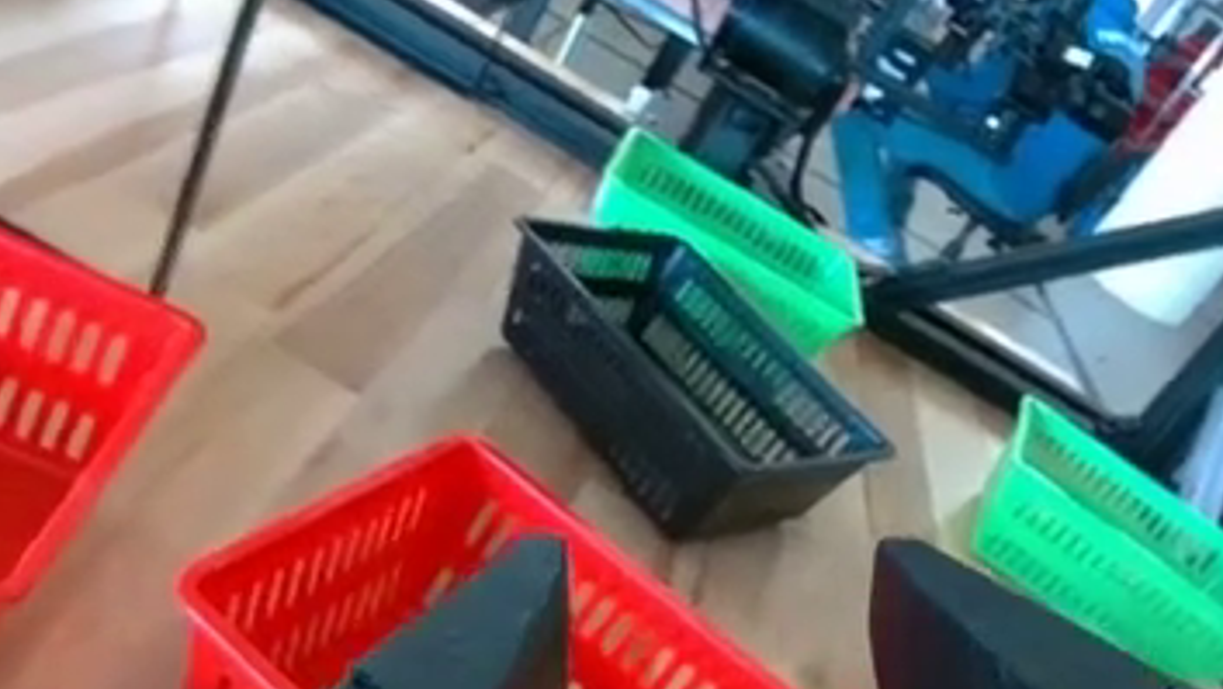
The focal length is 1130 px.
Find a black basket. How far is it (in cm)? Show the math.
Location: (611, 330)
Edges: (524, 234), (801, 511)
Size in the image = √((801 − 524)² + (511 − 234)²) = 392 px
True size ≈ 16.6 cm
Depth = focal length × true size ÷ size in the image = 1130 × 16.6 ÷ 392 = 47.9 cm
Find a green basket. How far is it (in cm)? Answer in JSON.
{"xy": [1096, 541], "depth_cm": 54.6}
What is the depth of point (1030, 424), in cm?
63.3
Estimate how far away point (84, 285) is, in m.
0.285
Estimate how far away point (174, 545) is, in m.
0.307
